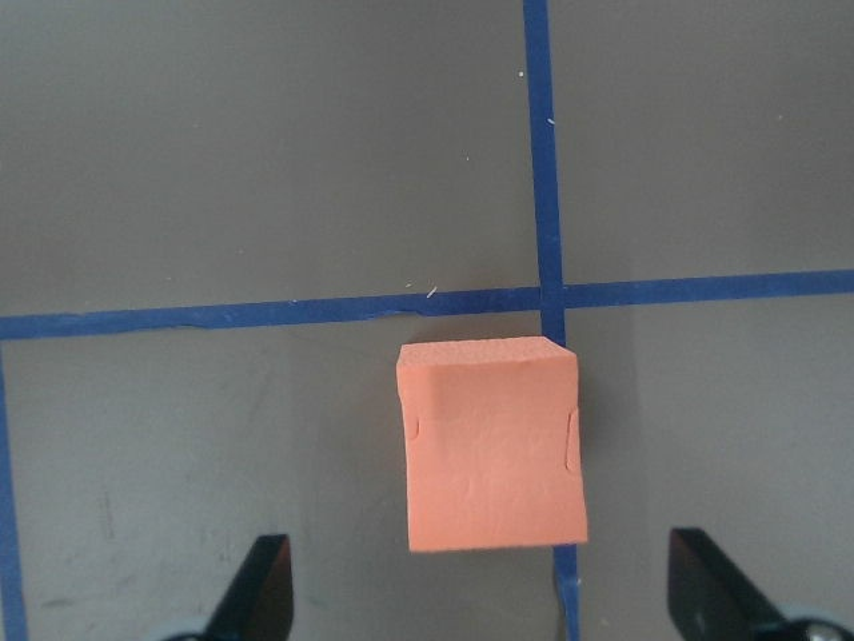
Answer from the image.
Prompt: how far is the orange block located at (490, 406) away from the gripper tips
A rough figure will do.
Response: ~0.05 metres

